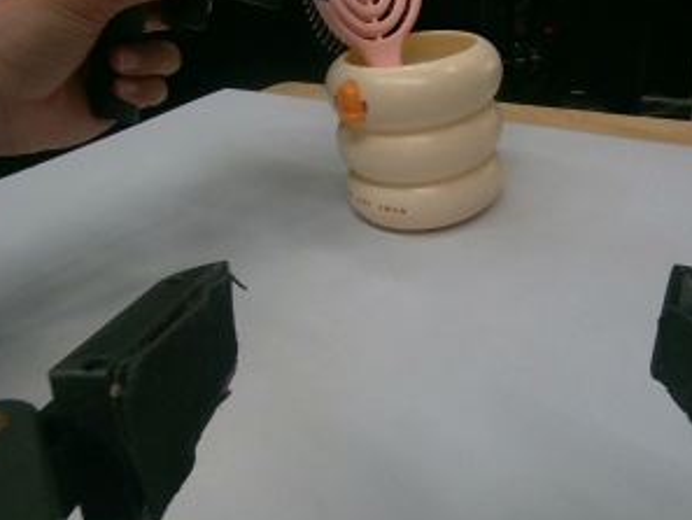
I'd like the distance from the camera to the spot at pixel (530,120). (Unit: centimetres) -> 47.0cm.
depth from camera for the cup at (425,134)
(Unit: centimetres) -> 27.3cm.
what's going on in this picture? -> a cream container holding a pink hairbrush sits on a white tabletop, with dark gripper jaws in front and a hand at the upper left.
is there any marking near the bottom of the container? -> yes, there's a line of small dark lettering near the base.
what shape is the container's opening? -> round
